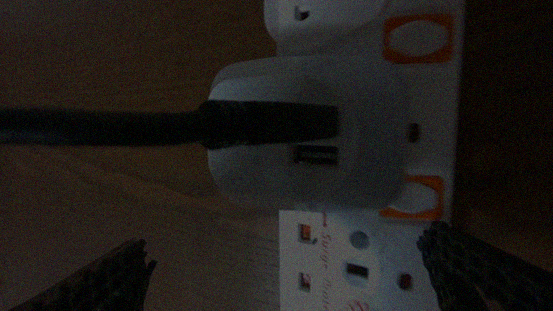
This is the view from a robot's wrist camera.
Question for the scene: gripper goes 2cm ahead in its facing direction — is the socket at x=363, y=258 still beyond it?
No.

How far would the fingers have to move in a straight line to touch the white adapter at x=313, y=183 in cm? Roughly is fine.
3cm.

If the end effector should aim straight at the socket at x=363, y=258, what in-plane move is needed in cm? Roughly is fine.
Right by 3cm, then down by 1cm.

